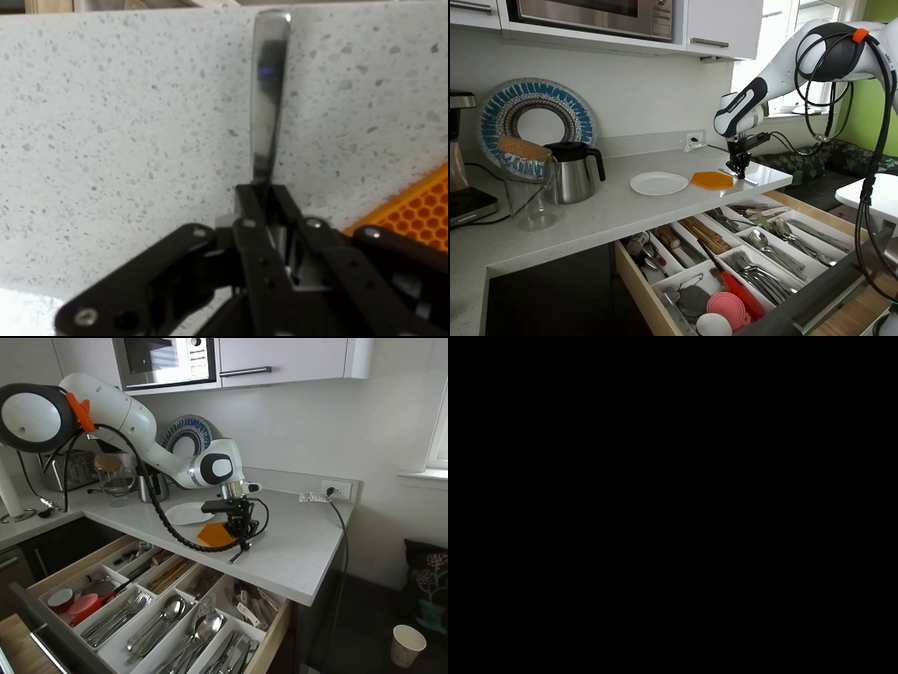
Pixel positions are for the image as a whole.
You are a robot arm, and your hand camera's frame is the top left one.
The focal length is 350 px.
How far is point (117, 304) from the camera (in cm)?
8.8
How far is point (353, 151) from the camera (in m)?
0.16
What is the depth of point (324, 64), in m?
0.15
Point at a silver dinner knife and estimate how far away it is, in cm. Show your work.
Location: (267, 90)
Edge pixels: (251, 94), (282, 96)
Size in the image = sqrt((282 - 251)**2 + (96 - 94)**2) = 31 px
True size ~ 1.3 cm
Depth = focal length * true size / size in the image = 350 * 1.3 / 31 = 14.7 cm
